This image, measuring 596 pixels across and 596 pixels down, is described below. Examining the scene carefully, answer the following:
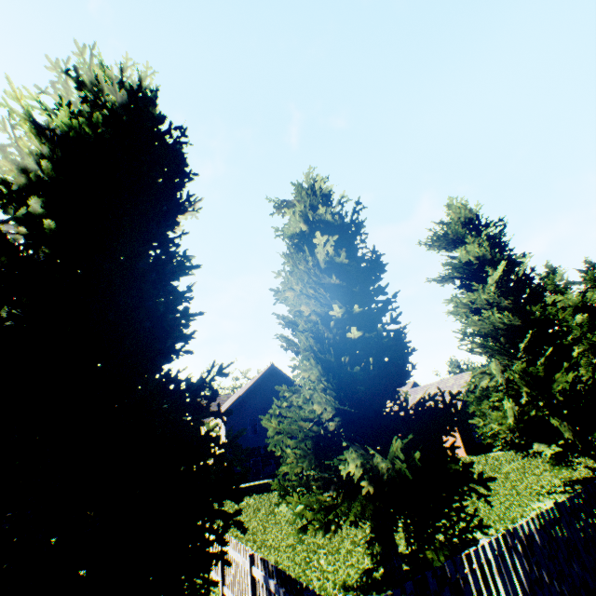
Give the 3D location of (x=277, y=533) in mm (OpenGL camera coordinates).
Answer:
(-807, -9481, -12016)

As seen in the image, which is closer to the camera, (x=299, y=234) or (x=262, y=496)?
(x=299, y=234)

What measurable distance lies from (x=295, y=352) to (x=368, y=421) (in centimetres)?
286

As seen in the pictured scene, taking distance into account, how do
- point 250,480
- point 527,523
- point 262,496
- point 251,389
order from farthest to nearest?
1. point 251,389
2. point 250,480
3. point 262,496
4. point 527,523

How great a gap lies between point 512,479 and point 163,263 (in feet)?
61.7

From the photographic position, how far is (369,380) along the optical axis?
8391 millimetres

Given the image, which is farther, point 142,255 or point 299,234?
point 299,234

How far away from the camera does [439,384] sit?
118 feet

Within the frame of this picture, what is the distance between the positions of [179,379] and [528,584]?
20.2 ft

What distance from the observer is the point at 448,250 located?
16719 millimetres

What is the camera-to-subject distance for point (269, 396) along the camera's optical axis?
31062mm

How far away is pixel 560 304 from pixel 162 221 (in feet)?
70.6

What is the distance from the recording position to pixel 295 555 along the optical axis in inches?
356

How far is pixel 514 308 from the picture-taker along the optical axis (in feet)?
41.7

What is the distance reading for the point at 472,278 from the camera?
15008 millimetres

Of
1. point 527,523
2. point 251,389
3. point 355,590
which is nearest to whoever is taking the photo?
point 527,523

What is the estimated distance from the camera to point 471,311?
14023 mm

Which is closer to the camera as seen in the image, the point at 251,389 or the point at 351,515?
the point at 351,515

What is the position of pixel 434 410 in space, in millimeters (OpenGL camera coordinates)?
(3280, -2698, -7164)

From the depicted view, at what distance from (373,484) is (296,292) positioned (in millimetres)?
5579

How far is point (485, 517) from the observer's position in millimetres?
9883

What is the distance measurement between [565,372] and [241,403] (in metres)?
25.2

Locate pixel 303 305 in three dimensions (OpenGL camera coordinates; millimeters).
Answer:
(145, -224, -8430)
